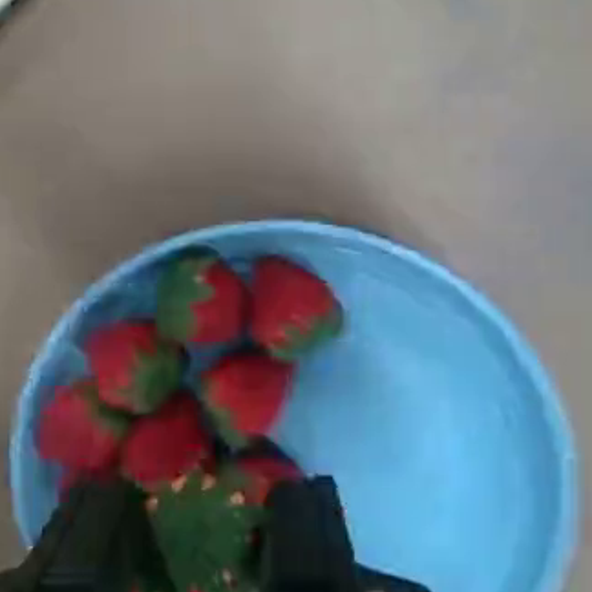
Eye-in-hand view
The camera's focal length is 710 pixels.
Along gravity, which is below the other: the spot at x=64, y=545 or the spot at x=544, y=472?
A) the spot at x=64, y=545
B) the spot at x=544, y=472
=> B
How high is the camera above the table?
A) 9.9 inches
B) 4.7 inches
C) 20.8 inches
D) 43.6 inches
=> A
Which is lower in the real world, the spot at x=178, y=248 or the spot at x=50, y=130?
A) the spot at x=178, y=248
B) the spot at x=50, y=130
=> B
